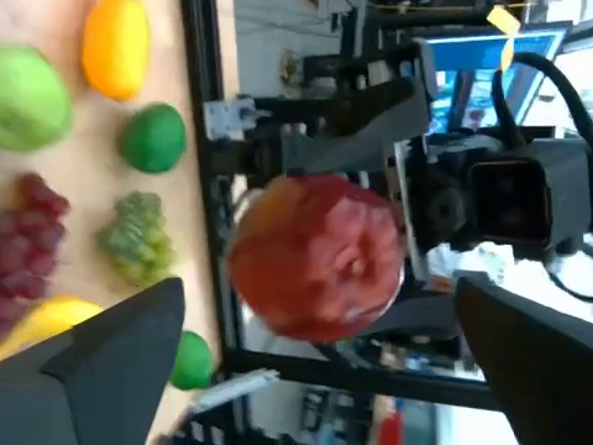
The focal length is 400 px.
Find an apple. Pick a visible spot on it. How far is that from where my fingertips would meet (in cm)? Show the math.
Where the fingertips would meet: at (317, 296), depth ≈ 11.0 cm
Apple: at (9, 98), depth ≈ 25.3 cm
Ahead = object depth - fingertip depth = 25.3 - 11.0 = 14.3 cm
Right of the fingertips ≈ -18.3 cm
Down from the fingertips ≈ -10.1 cm
Straight-line distance = sqrt(ahead^2 + right^2 + down^2) = sqrt(14.3^2 + (-18.3)^2 + (-10.1)^2) = 25.3 cm
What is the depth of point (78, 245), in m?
0.39
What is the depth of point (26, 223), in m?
0.30
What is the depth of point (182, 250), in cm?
57.8
